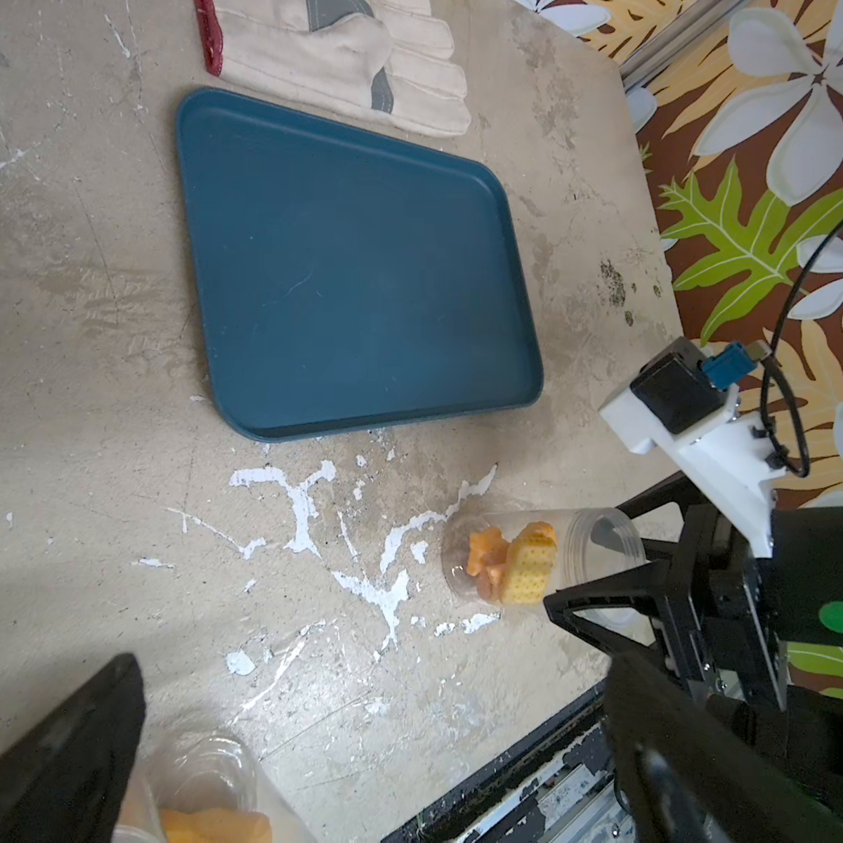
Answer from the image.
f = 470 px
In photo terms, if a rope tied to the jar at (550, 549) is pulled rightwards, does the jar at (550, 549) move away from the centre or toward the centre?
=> away from the centre
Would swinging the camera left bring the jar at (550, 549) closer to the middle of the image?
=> no
